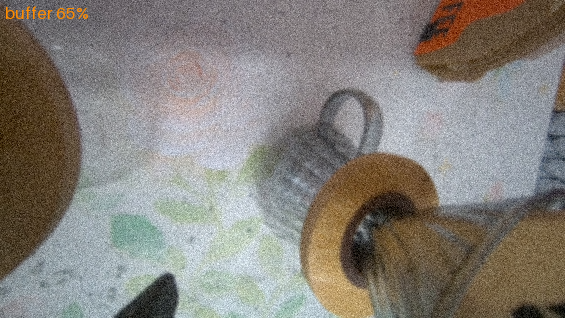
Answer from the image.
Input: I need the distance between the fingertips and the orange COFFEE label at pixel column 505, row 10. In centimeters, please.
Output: 26.4cm, roughly.
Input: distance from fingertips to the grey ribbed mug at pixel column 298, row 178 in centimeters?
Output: Roughly 8.7cm.
